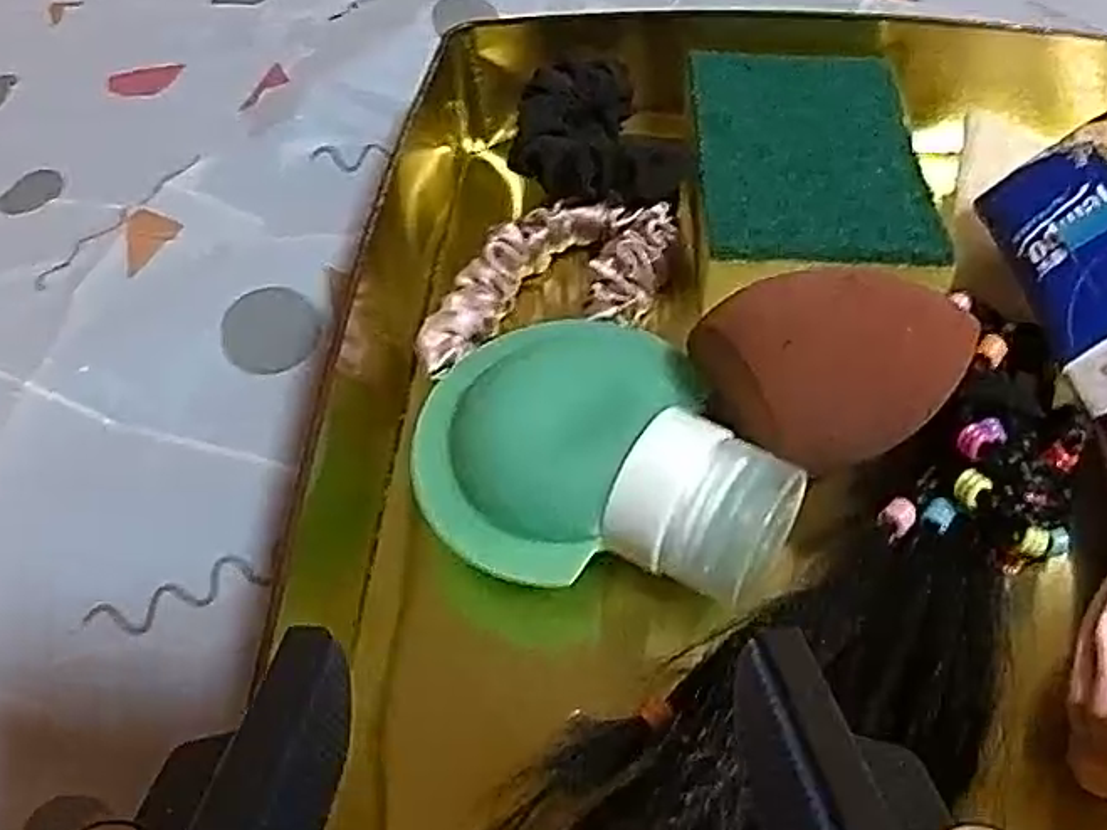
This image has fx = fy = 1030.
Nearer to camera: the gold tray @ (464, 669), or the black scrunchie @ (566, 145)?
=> the gold tray
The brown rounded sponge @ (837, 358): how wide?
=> 55 millimeters
